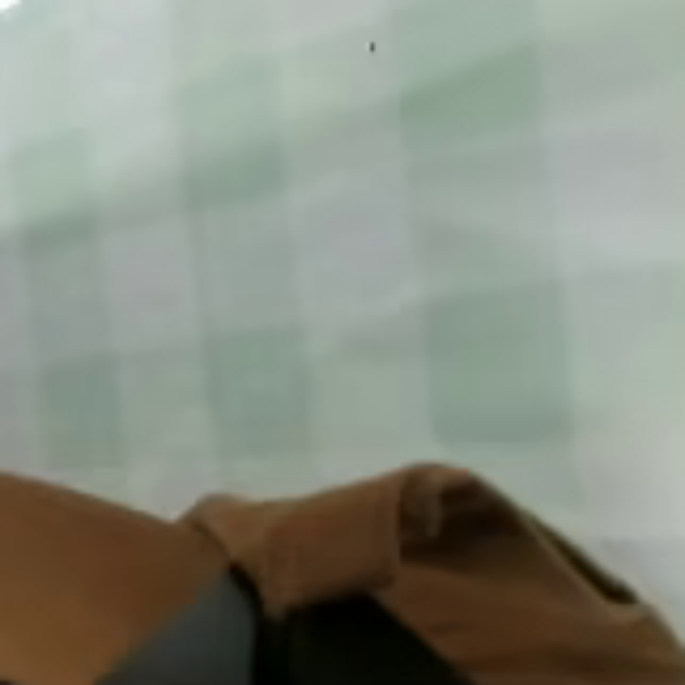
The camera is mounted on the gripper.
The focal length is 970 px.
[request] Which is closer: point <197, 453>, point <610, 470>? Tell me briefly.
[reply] I'd say point <610, 470>.
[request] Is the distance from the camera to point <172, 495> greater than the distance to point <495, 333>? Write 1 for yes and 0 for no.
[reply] 1
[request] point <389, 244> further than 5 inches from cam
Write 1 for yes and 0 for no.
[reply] 1
